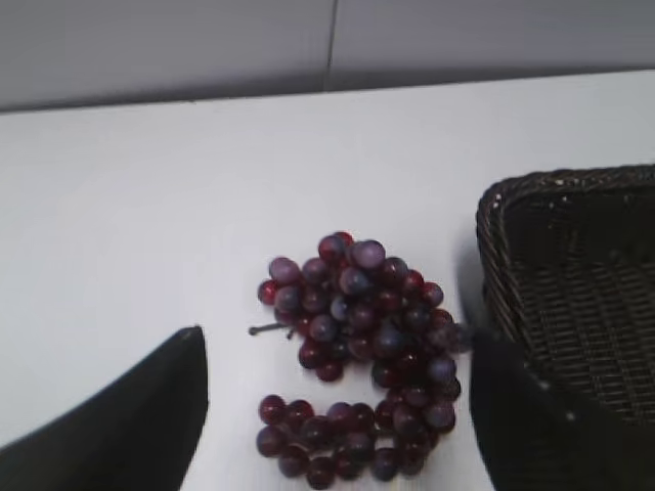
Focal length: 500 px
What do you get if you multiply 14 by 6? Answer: 84
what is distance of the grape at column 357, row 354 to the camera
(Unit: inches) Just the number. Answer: 13.3
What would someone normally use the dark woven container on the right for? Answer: It is normally used for holding, storing or carrying things.
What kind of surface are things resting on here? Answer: A plain white surface
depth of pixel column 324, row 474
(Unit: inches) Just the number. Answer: 11.9
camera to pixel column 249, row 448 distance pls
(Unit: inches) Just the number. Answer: 12.3
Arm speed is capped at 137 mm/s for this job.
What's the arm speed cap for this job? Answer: 137 mm/s
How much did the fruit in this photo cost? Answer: The photo doesn't show a price, so I can't tell what it cost.
